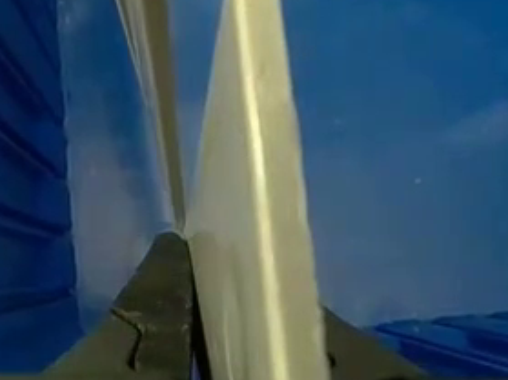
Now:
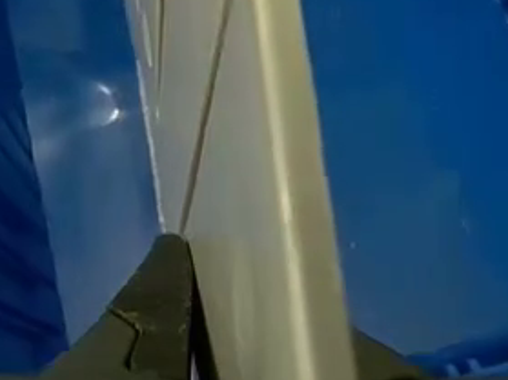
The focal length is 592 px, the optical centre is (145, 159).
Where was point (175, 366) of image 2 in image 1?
on the gripper
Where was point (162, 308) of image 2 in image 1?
on the gripper
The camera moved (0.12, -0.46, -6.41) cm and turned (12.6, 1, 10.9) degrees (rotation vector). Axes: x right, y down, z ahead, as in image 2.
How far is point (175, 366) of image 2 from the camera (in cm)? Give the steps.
Same point in image 1: it moves with the camera, so can't triangulate
Estimated depth: about 6.1 cm
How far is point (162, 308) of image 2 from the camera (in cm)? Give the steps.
Same point in image 1: it moves with the camera, so can't triangulate
Estimated depth: about 7.3 cm
